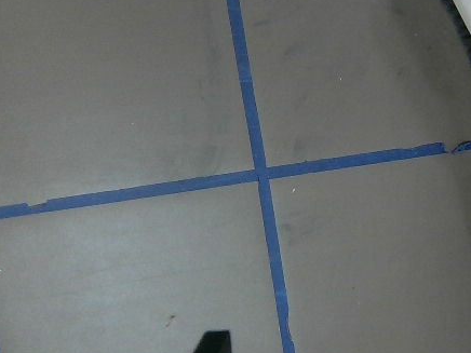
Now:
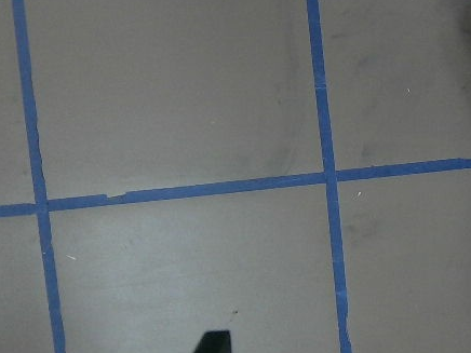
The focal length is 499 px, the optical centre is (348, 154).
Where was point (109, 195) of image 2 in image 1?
[30, 204]
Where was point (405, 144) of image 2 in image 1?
[339, 136]
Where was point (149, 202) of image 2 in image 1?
[73, 209]
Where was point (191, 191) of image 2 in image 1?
[116, 196]
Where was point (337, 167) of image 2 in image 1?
[268, 164]
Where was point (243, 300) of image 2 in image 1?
[179, 305]
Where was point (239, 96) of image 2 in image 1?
[158, 93]
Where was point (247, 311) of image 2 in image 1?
[184, 315]
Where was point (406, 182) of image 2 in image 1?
[343, 176]
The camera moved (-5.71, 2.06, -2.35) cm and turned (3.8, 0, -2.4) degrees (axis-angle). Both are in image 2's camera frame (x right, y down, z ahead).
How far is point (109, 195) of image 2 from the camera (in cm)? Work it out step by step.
Match in image 1: (30, 204)
Lens distortion: small
With the camera's turn undone = (30, 204) rotated by (-3.8, 0, 2.4) degrees = (25, 224)
Parallax in x = 25 - 109 = -84 px
Pixels from centre = 25 - 348 = -323 px
Depth = (focal length * move right - pixels from centre * move ahead) / parallax = (499 * (-5.71) - (-323) * (-2.35)) / (-84) = (-2849.29 - 759.05) / (-84) = -3608.34 / (-84) = 43.0 cm
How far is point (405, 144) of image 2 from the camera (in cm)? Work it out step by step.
Match in image 1: (339, 136)
Lens distortion: small
With the camera's turn undone = (339, 136) rotated by (-3.8, 0, 2.4) degrees = (339, 169)
Parallax in x = 339 - 405 = -66 px
Pixels from centre = 339 - 348 = -9 px
Depth = (focal length * move right - pixels from centre * move ahead) / parallax = (499 * (-5.71) - (-9) * (-2.35)) / (-66) = (-2849.29 - 21.15) / (-66) = -2870.44 / (-66) = 43.5 cm
